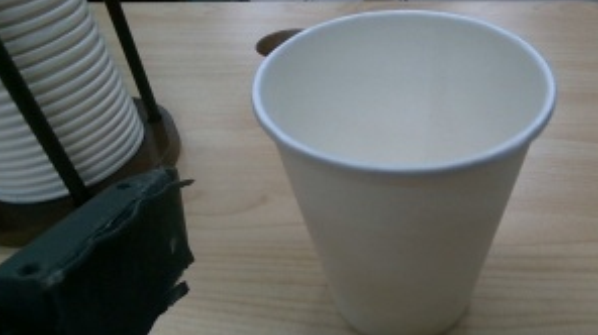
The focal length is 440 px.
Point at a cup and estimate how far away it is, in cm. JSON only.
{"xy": [403, 166], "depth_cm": 8.3}
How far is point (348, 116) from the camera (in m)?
0.149
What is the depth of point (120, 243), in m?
0.068
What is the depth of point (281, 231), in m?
0.191
